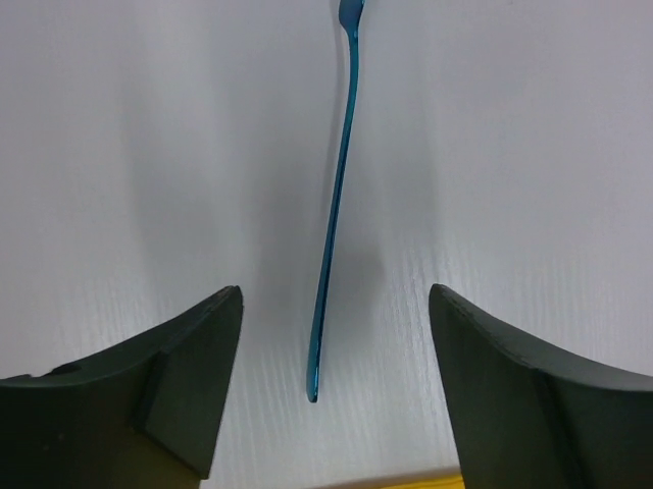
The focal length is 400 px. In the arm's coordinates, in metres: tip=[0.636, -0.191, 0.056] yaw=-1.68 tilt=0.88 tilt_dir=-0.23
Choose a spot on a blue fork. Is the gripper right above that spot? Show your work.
Blue fork: at (348, 19)
Spot straight below the gripper: (327, 289)
Gap right in the picture ≈ 0.008 m
Gap up in the picture ≈ 0.114 m
Picture right, in the arm's axes = (cos(yaw), sin(yaw)) = (cos(-1.68), sin(-1.68)) = (-0.109, -0.994)
Picture up, in the arm's axes = (-sin(yaw), cos(yaw)) = (0.994, -0.109)
Move = gap right × picture right + gap up × picture up = 0.008 × (-0.109, -0.994) + 0.114 × (0.994, -0.109) = (0.112, -0.020) m
Goal = tip + move = (0.636, -0.191) + (0.112, -0.020) = (0.748, -0.211) m
Length of the move = √(0.112² + (-0.020)²) = 0.114 m
Lined up (within 0.02 m)? 0.114 ≥ 0.02, so no
